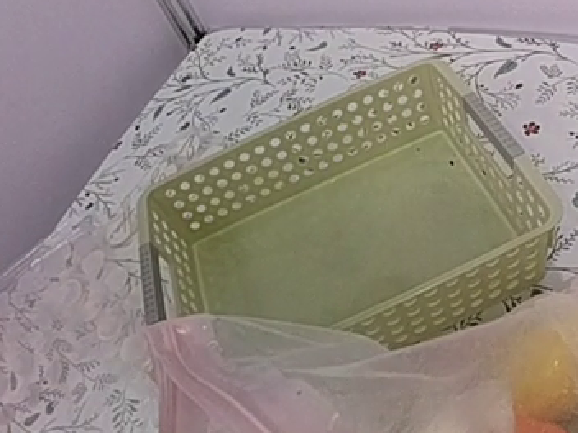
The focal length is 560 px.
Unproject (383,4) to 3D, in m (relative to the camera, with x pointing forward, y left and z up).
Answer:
(0.651, -0.114, 0.263)

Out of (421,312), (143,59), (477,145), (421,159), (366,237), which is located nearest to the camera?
(421,312)

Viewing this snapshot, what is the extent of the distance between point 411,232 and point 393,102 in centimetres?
11.8

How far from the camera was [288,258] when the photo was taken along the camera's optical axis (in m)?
0.49

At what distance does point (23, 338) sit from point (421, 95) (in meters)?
0.48

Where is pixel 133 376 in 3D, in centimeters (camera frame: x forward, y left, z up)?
(47.6, 14.0, -14.2)

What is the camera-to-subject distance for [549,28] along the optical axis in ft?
1.83

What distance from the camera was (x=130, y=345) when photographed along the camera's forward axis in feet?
1.63

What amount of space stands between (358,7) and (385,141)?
252 mm

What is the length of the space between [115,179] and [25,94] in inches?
6.51

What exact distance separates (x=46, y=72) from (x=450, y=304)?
576 millimetres

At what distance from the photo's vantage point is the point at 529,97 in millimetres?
504

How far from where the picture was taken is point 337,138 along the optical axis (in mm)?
500

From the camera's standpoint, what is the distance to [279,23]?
760mm

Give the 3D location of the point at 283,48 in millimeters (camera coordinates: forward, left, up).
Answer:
(707, 9, 219)

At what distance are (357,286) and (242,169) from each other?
0.15m

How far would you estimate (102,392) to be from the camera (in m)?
0.48

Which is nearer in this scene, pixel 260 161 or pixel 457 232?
pixel 457 232

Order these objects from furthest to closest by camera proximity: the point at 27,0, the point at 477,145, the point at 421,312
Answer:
the point at 27,0, the point at 477,145, the point at 421,312

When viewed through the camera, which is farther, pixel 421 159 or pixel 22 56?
pixel 22 56

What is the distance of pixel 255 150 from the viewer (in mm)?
490

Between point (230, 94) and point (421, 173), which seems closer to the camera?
point (421, 173)

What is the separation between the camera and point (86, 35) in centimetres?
70.8
